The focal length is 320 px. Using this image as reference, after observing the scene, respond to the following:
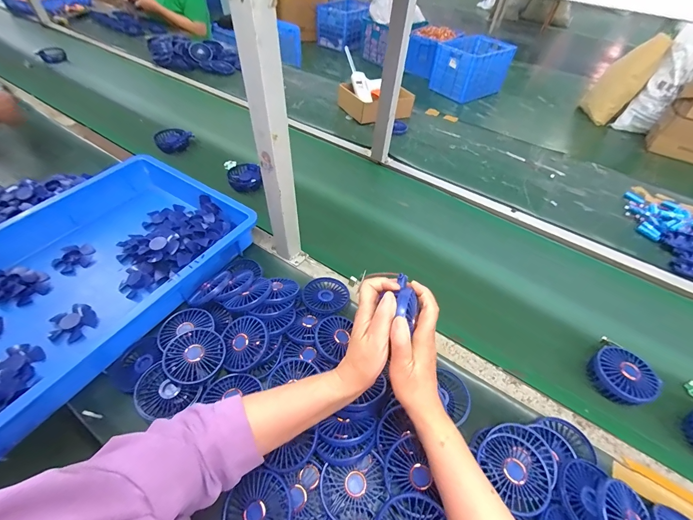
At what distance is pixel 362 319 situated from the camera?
38.2cm

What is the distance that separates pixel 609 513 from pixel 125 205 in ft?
3.212

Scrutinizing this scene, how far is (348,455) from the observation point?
41.6 cm

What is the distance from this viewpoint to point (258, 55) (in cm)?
38.8

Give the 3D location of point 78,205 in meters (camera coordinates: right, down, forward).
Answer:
(-0.556, -0.113, 0.664)

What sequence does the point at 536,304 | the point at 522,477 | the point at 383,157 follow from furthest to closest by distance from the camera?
the point at 383,157 > the point at 536,304 > the point at 522,477

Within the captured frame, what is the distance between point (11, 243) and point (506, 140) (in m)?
1.291

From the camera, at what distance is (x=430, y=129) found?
1.056 meters

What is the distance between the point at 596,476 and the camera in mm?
409

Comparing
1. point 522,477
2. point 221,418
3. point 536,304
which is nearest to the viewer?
point 221,418

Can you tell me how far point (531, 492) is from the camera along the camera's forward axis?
15.54 inches

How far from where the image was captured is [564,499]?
39.3 cm

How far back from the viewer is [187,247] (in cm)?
61.4

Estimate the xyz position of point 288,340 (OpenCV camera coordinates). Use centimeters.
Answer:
(-9.5, 13.2, 52.7)

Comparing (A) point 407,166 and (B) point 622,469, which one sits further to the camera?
(A) point 407,166

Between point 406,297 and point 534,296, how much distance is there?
446mm

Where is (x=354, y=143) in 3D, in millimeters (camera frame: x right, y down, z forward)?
(26, -365, 1000)

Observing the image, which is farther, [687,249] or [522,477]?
[687,249]

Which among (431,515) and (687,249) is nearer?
(431,515)

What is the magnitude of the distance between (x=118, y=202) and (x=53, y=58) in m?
0.984

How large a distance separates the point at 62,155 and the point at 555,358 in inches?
49.04

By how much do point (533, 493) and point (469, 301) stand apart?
396 mm

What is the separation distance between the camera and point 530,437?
0.436 metres
